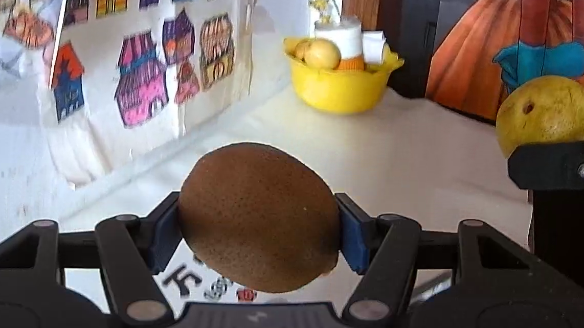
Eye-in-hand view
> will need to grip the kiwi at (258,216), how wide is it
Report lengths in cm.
That'd be about 6.0 cm.
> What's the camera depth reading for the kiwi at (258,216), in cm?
It's 11.4 cm away.
